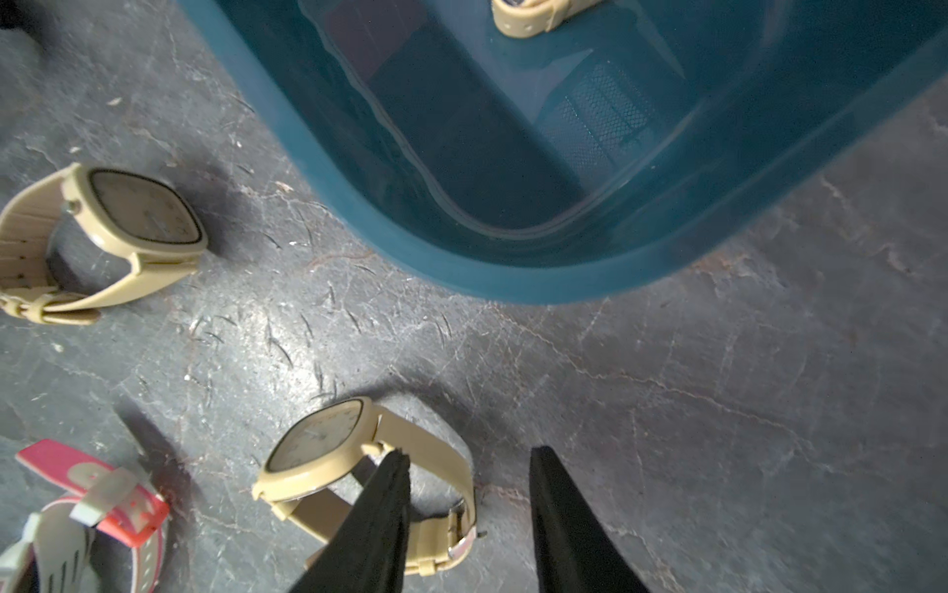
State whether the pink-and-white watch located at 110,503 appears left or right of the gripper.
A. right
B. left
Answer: B
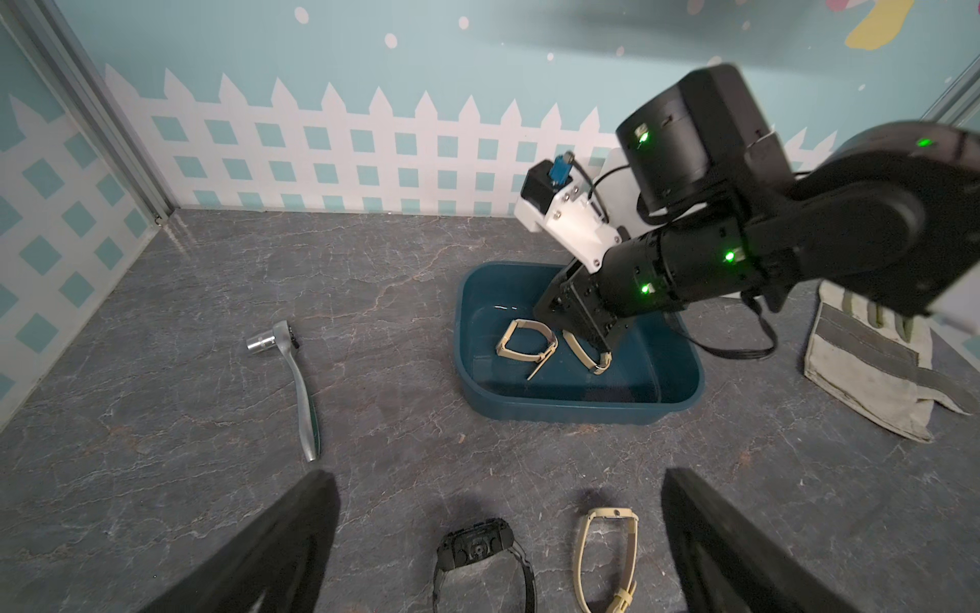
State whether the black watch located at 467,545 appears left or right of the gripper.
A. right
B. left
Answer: B
